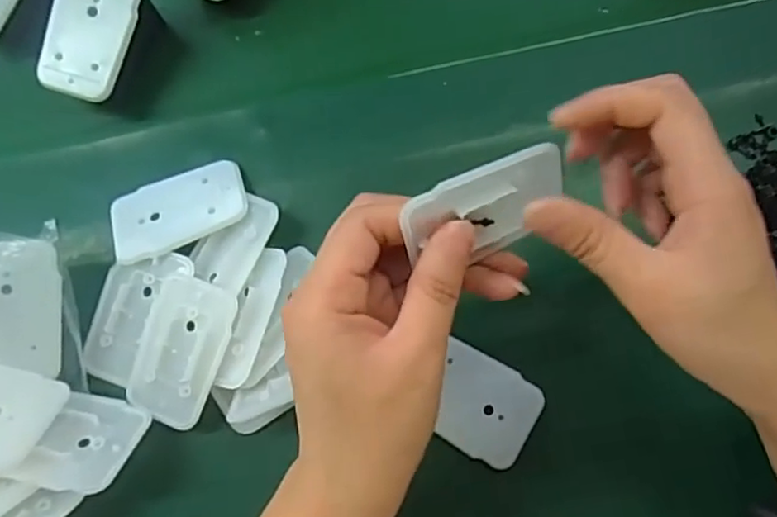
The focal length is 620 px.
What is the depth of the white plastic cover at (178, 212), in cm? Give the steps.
Endpoints: (112, 233), (245, 189)
Physical size ≈ 7.3 cm
Size in the image = √((245 − 112)² + (233 − 189)²) = 140 px
Distance from the camera = focal length × physical size ÷ size in the image = 620 × 7.3 ÷ 140 = 32.3 cm
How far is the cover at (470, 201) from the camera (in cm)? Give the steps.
Endpoints: (404, 242), (563, 180)
Physical size ≈ 6.7 cm
Size in the image = √((563 − 404)² + (242 − 180)²) = 171 px
Distance from the camera = focal length × physical size ÷ size in the image = 620 × 6.7 ÷ 171 = 24.3 cm
